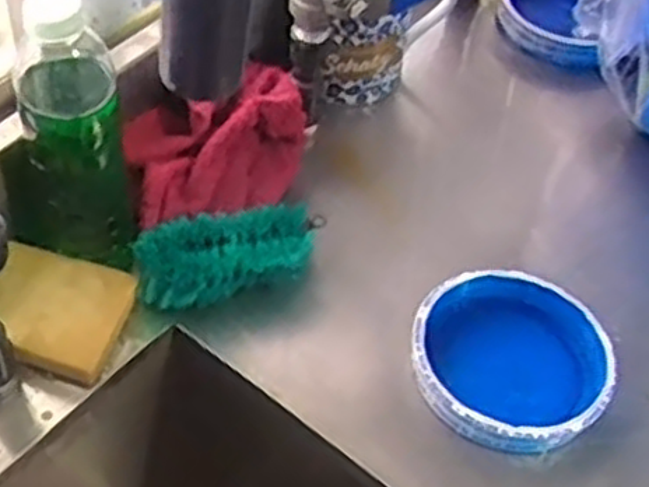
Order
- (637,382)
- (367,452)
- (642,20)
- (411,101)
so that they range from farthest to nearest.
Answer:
(411,101), (642,20), (637,382), (367,452)

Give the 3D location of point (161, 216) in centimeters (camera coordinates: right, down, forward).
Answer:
(-11.2, -1.9, 63.4)

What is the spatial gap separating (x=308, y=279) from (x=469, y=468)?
16.4 cm

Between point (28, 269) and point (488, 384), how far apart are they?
303 millimetres

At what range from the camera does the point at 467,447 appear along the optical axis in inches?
23.25

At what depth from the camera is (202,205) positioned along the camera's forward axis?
661 millimetres

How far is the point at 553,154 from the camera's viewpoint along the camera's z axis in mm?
829

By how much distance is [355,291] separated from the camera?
834 mm

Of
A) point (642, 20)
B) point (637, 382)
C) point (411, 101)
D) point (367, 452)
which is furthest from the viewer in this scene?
point (411, 101)

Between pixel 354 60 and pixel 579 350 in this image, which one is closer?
pixel 579 350

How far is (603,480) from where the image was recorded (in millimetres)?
591

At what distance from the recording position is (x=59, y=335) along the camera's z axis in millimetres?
575

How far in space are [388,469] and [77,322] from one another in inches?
8.34

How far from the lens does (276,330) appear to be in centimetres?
65.9

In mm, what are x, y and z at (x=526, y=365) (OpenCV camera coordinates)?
(128, 79, 622)

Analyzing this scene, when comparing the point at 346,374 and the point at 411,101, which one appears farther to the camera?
the point at 411,101

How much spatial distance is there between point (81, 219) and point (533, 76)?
0.430 meters

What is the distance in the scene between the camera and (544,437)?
22.54 inches

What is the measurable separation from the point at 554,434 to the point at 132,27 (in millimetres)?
463

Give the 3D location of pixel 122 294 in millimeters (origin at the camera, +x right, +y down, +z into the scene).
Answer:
(-134, 34, 611)

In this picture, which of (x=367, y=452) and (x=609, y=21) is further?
(x=609, y=21)

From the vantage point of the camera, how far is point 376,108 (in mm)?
811

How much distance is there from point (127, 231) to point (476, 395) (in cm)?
25.1
